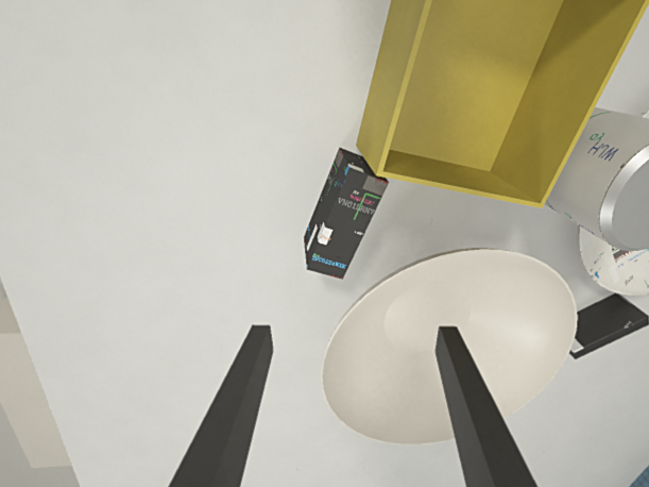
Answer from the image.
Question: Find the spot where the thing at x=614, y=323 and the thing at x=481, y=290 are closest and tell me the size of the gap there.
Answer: 40 millimeters

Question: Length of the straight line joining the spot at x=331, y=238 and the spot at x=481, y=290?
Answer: 179 millimeters

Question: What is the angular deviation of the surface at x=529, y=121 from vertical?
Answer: 0°

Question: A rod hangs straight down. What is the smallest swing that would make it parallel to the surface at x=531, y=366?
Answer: 39°

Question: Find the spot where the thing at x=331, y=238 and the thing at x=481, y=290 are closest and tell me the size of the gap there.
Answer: 19 millimeters

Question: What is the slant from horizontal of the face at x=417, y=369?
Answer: 34°

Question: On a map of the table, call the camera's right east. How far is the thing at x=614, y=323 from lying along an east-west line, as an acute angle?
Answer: 30°

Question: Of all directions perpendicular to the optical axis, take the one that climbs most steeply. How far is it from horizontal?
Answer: 29°

